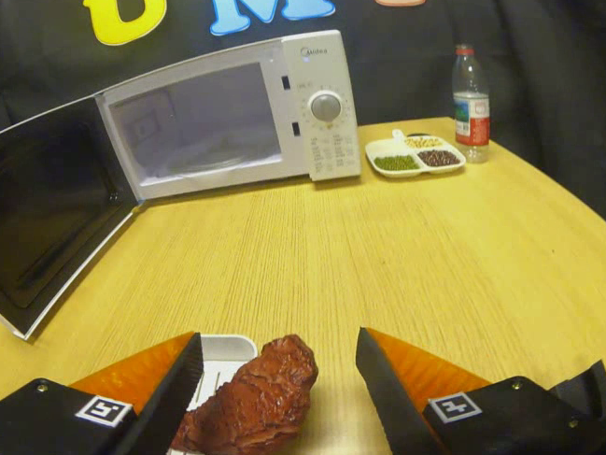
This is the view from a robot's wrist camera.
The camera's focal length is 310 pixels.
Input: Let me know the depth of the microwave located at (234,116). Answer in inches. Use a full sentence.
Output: The depth of the microwave located at (234,116) is 15.8in.
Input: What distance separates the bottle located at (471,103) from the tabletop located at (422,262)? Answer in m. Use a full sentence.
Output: The estimated distance from the tabletop located at (422,262) to the bottle located at (471,103) is 0.294m.
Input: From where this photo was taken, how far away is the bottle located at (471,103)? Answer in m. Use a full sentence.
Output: The bottle located at (471,103) is at a depth of 0.371m.
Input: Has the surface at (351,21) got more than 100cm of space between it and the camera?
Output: no
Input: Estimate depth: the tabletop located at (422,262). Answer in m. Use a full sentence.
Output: The tabletop located at (422,262) has a depth from the camera of 0.289m.
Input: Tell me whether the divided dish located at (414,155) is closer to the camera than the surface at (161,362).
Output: no
